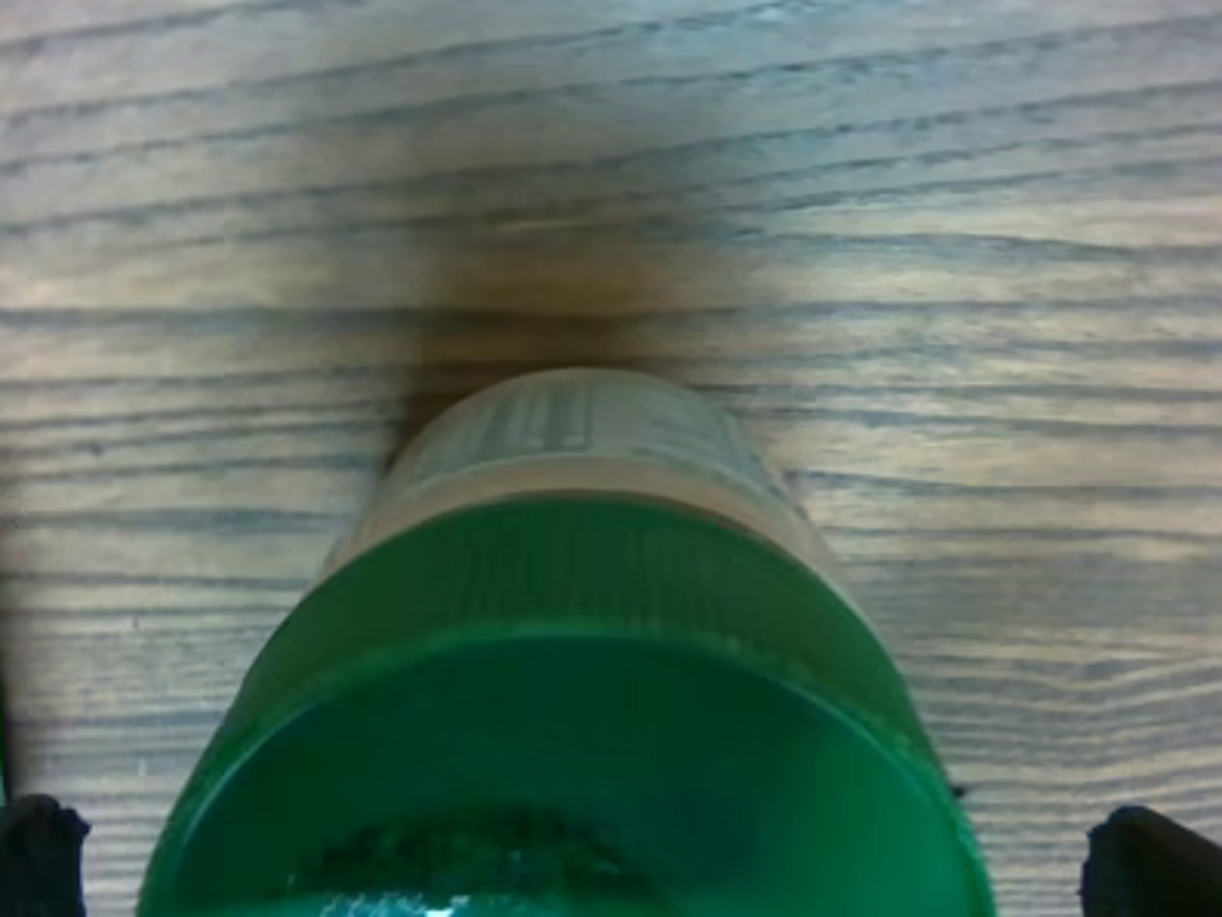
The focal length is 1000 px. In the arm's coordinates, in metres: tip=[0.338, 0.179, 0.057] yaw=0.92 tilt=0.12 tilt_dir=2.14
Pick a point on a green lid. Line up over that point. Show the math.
Green lid: pixel (567, 820)
Going straight down, the gripper lands at: (594, 586)
Error right in the image ≈ -0.004 m
Error up in the image ≈ 0.021 m, ignoring height (the point only appears below the landing spot because of the viewpoint)
Image right, in the arm's axes = (cos(yaw), sin(yaw)) = (cos(0.92), sin(0.92)) = (0.606, 0.796)
Image up, in the arm's axes = (-sin(yaw), cos(yaw)) = (-0.796, 0.606)
Move = error right × image right + error up × image up = -0.004 × (0.606, 0.796) + 0.021 × (-0.796, 0.606) = (-0.019, 0.010) m
Goal = tip + move = (0.338, 0.179) + (-0.019, 0.010) = (0.319, 0.189) m
Distance to move = √((-0.019)² + 0.010²) = 0.021 m
Lined up already (within 0.02 m)? 0.021 ≥ 0.02, so no
